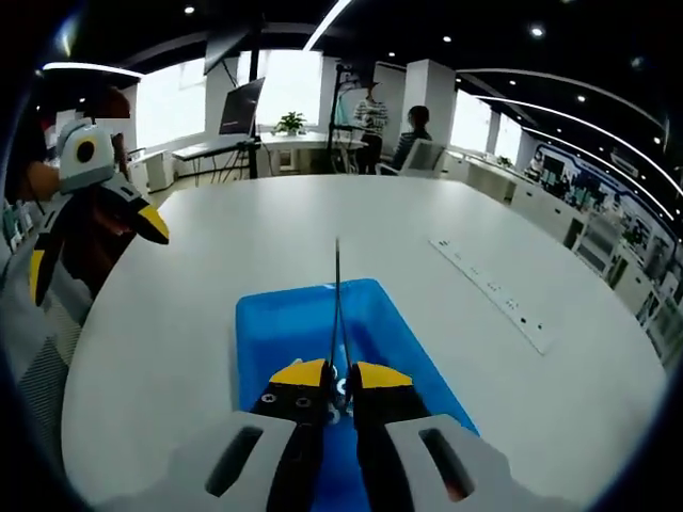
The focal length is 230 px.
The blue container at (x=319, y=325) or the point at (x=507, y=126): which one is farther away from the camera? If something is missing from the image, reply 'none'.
The point at (x=507, y=126)

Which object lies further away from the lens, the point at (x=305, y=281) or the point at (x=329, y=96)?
The point at (x=329, y=96)

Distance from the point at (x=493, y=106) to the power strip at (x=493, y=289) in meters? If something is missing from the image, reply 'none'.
Approximately 6.432 m

